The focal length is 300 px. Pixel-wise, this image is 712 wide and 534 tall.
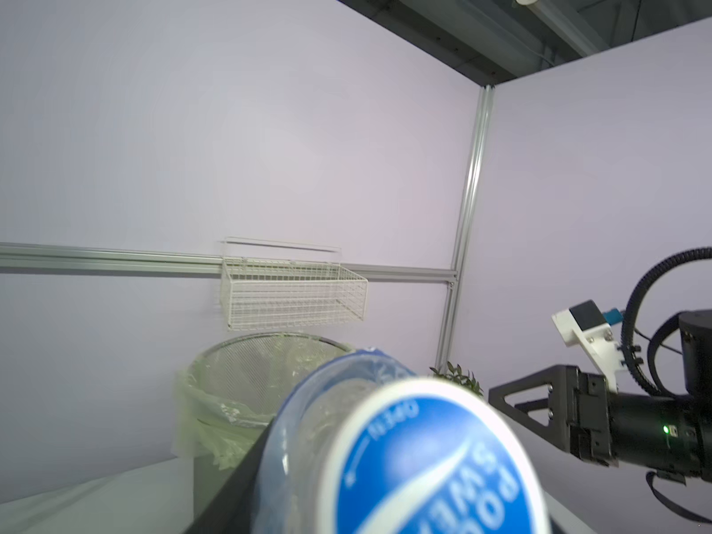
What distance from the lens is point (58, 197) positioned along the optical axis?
1.688 feet

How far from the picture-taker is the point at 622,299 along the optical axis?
602 mm

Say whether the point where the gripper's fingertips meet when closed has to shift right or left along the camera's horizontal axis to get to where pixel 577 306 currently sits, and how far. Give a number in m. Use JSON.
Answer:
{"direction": "right", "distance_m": 0.241}

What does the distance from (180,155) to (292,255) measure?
278 mm

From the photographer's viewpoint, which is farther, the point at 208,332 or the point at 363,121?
the point at 363,121

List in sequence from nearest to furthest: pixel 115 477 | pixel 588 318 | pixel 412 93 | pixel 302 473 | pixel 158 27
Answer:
pixel 302 473, pixel 588 318, pixel 158 27, pixel 115 477, pixel 412 93

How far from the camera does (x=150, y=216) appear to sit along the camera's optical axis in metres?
0.575

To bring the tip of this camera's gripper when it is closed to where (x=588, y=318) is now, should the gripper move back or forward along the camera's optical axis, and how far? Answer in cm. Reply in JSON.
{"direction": "forward", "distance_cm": 20.9}

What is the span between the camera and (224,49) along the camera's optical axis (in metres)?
0.572

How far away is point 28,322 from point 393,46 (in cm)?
88.6

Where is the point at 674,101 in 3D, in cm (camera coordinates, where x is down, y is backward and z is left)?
(-29.9, -53.3, -61.8)

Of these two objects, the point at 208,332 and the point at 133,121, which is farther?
the point at 208,332

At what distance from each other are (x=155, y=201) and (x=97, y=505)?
1.636 ft

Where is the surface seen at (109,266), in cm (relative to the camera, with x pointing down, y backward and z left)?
(-0.2, -54.8, 42.2)

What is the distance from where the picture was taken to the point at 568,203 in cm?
69.5

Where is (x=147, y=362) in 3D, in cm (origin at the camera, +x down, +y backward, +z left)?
(17.5, -62.0, 40.6)

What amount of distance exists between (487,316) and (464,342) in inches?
4.85

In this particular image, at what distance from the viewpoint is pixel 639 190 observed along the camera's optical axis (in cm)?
57.9

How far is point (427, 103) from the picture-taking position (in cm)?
80.6

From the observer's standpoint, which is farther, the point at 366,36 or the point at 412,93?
the point at 412,93

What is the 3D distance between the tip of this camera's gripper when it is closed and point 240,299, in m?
0.630

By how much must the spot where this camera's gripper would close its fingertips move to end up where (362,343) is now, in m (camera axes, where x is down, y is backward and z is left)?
(0.154, -0.771, -0.015)

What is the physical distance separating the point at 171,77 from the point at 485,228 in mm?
832

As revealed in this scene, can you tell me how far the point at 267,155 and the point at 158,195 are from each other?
212 mm

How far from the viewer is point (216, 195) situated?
0.616 m

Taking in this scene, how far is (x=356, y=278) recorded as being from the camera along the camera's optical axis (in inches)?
31.34

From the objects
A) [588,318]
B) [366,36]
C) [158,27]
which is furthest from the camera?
[366,36]
